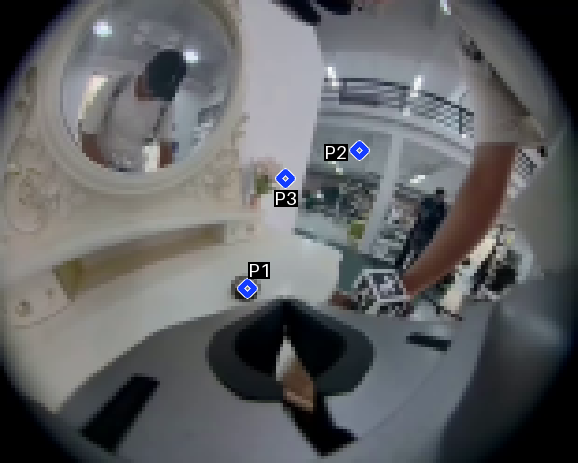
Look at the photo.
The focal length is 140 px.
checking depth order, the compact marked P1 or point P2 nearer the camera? the compact marked P1
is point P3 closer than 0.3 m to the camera no
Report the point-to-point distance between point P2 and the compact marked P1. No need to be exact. 4.2 m
